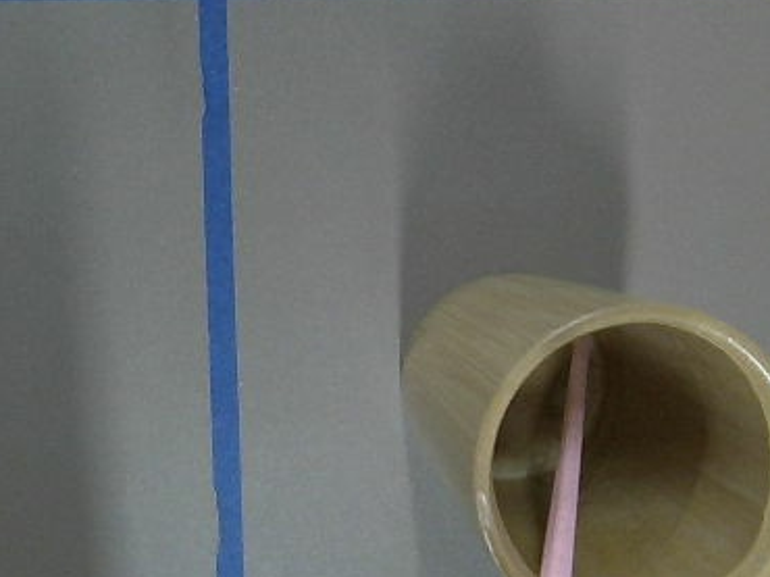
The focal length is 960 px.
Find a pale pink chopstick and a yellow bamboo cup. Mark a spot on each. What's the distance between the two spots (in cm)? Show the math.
Pale pink chopstick: pixel (562, 573), depth: about 22.5 cm
Yellow bamboo cup: pixel (696, 573), depth: about 24.1 cm
Offset across the image: about 3.8 cm
Depth offset = 24.1 - 22.5 = 1.6 cm
Distance = sqrt(offset across the image^2 + depth offset^2) = sqrt(3.8^2 + 1.6^2) = 4.1 cm
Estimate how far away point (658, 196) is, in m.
0.350
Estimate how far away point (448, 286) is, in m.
0.347
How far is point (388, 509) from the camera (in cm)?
35.0
